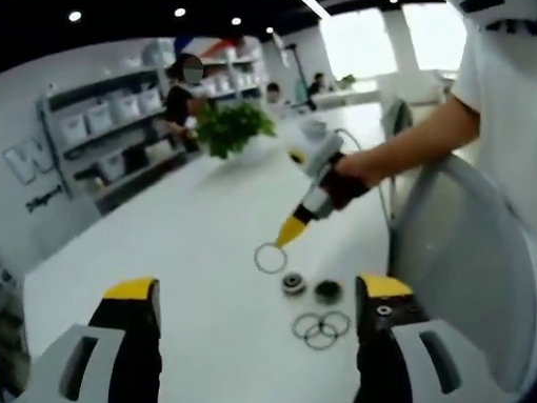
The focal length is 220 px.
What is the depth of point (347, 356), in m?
0.20
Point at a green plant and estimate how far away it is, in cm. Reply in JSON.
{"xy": [226, 127], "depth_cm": 91.2}
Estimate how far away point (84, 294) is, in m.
0.42
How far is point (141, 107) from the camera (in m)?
2.15
